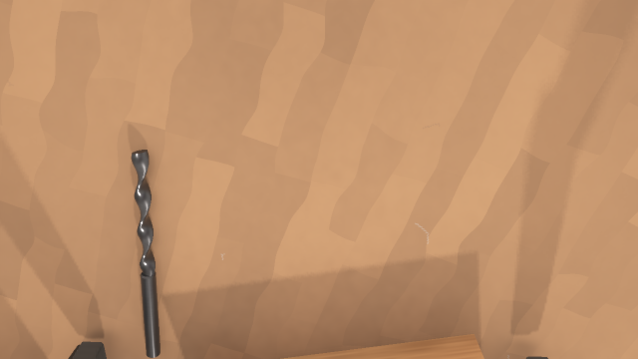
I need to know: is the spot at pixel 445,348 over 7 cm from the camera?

yes

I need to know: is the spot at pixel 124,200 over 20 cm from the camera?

no

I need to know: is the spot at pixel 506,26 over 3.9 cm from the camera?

yes

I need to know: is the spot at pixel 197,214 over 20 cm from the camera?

no

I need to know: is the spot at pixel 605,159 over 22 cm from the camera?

no

